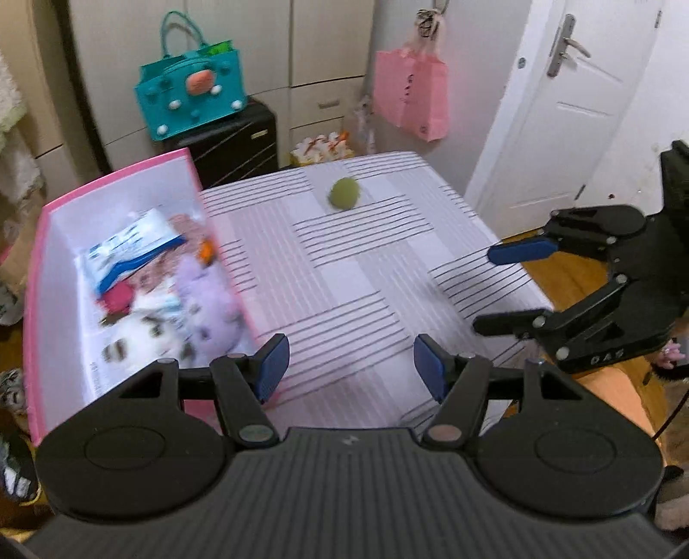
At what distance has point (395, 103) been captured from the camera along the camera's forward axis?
1.009m

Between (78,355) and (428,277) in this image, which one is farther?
(428,277)

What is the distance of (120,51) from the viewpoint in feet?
1.964

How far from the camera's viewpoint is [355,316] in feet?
1.147

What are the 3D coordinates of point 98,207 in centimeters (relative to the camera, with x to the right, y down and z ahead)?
(-31.2, -7.2, 30.9)

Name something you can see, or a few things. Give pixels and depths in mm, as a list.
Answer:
- striped tablecloth (344, 275): 383 mm
- purple plush (206, 297): 246 mm
- pink bag (411, 97): 937 mm
- white door (560, 112): 835 mm
- green soft ball (344, 194): 433 mm
- pink box (112, 181): 300 mm

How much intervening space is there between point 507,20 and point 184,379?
3.127ft

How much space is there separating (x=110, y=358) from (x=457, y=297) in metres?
0.385

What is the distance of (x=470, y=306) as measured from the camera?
37.2 cm

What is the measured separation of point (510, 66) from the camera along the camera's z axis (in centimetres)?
64.7

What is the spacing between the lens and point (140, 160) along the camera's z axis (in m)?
0.910

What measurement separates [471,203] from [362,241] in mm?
786

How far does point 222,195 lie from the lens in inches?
17.62

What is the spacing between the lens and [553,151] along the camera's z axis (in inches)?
39.28

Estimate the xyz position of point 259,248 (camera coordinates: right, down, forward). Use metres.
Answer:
(-0.111, -0.021, 0.394)

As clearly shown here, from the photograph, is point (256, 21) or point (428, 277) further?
point (256, 21)

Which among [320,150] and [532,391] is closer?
[532,391]

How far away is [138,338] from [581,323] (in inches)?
12.70
